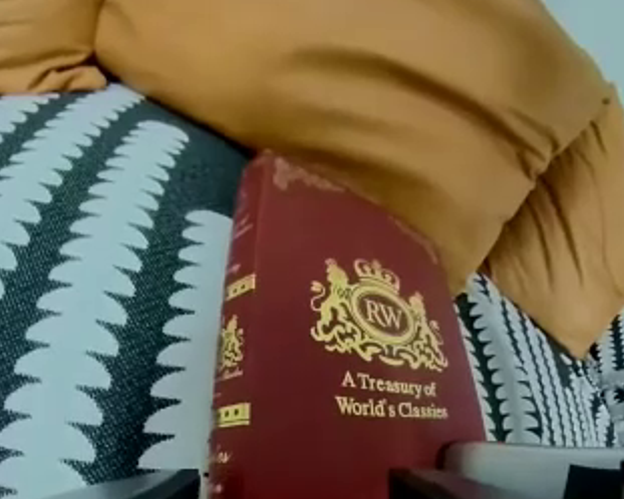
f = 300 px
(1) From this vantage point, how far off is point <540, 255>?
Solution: approximately 41.4 centimeters
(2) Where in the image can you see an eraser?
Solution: I can't tell, because I don't see any eraser.
